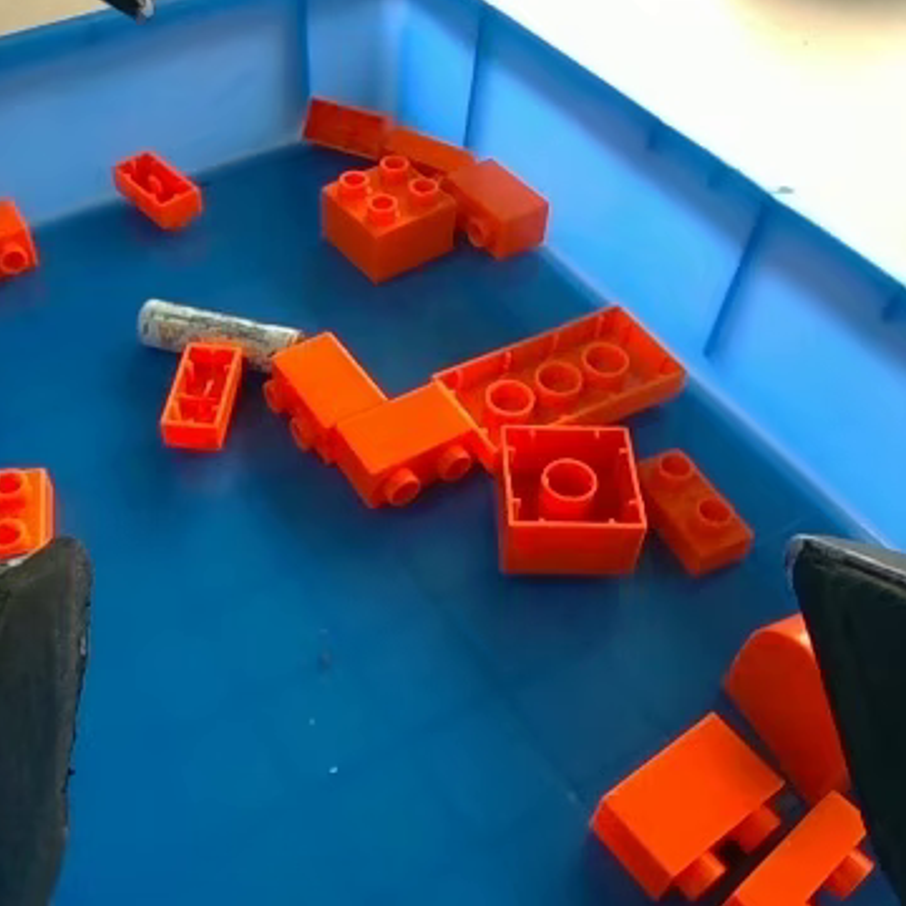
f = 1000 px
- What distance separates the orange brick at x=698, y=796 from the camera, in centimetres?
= 18.4
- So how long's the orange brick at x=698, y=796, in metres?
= 0.032
